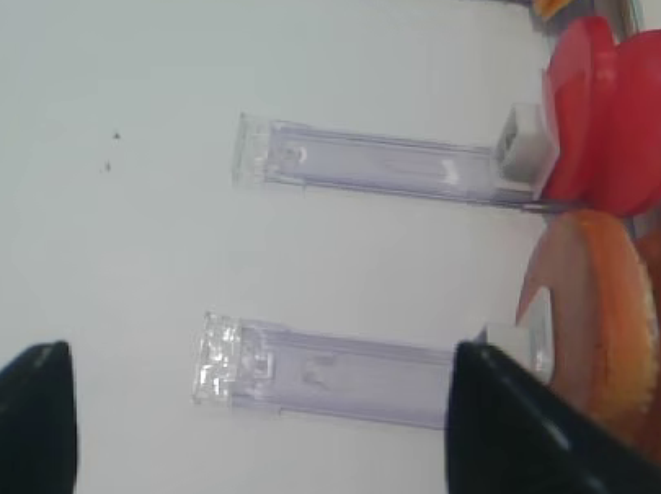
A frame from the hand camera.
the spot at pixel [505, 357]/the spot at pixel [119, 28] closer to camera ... The spot at pixel [505, 357]
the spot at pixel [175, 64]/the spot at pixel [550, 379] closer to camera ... The spot at pixel [550, 379]
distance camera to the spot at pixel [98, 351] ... 0.333 m
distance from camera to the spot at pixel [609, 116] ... 0.333 m
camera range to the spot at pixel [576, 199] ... 0.374 m
